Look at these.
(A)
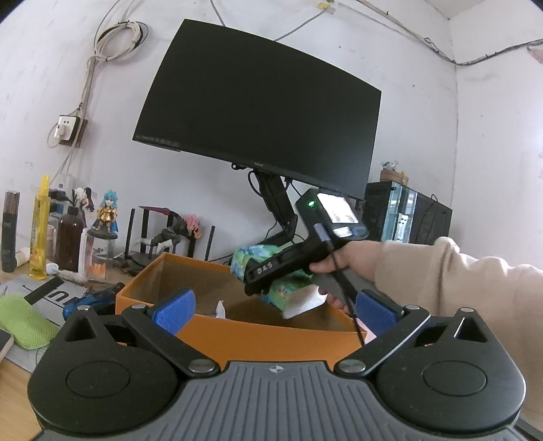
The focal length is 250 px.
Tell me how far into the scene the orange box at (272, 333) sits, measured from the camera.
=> Roughly 24.6 cm
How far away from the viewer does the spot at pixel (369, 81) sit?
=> Roughly 88.2 cm
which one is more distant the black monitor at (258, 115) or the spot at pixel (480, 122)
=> The spot at pixel (480, 122)
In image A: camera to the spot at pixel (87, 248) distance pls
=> Roughly 44.5 cm
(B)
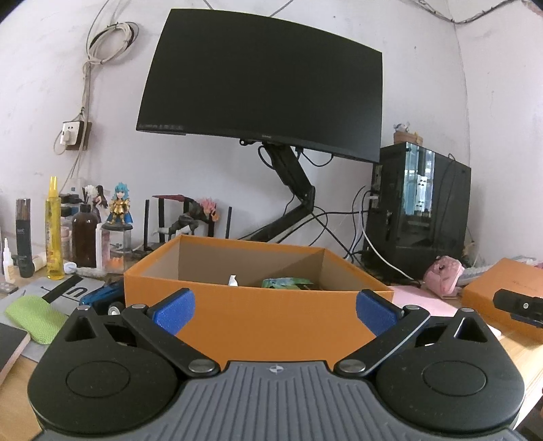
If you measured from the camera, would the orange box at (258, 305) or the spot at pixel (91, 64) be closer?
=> The orange box at (258, 305)
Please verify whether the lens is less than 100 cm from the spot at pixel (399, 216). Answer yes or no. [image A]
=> Yes
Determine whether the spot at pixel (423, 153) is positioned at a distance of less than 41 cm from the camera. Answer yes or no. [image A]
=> No
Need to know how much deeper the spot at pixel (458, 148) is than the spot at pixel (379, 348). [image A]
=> Roughly 98.6 cm
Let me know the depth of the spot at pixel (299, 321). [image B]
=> Roughly 24.1 cm
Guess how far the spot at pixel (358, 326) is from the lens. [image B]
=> Roughly 25.4 cm
